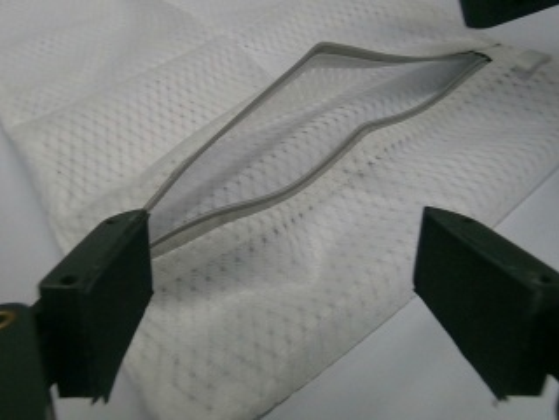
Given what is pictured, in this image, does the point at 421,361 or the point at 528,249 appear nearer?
the point at 421,361

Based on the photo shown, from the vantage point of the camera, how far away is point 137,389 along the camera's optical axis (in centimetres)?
11.7

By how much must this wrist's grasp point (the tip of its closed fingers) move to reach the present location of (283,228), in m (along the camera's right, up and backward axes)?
(0.002, 0.000, -0.046)

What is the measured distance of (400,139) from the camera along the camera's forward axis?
19.7 centimetres

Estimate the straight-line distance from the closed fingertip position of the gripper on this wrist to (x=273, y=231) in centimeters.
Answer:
4.4

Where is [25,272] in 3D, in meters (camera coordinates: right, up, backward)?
(-0.101, -0.025, -0.141)

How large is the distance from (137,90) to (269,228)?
125mm

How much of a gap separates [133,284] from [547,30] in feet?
1.039

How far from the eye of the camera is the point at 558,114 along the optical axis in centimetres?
21.2

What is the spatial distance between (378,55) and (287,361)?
0.625 ft

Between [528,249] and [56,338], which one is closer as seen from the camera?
[56,338]

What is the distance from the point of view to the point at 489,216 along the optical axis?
0.168 m

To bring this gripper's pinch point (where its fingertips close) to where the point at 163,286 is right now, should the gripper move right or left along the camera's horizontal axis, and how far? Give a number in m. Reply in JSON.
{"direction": "left", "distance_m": 0.043}

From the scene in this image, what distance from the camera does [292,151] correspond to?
0.617 feet

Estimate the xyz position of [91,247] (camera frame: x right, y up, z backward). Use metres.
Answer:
(-0.039, -0.008, -0.074)

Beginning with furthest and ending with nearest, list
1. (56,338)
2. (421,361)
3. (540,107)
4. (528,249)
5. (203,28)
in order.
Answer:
(203,28) → (540,107) → (528,249) → (421,361) → (56,338)

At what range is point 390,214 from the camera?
168 mm

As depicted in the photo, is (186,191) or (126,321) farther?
(186,191)

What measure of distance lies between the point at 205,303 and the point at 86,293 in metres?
0.077

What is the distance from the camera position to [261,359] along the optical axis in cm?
12.5

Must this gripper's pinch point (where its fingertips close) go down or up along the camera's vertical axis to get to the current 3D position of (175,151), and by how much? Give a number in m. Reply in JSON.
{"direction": "up", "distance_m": 0.037}

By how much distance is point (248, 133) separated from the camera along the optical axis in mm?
195

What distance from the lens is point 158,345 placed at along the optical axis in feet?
0.412

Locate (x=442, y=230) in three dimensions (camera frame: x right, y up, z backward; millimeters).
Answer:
(37, -5, -90)

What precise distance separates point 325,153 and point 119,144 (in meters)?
0.104

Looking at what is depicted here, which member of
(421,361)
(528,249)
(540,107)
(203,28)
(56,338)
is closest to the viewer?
(56,338)
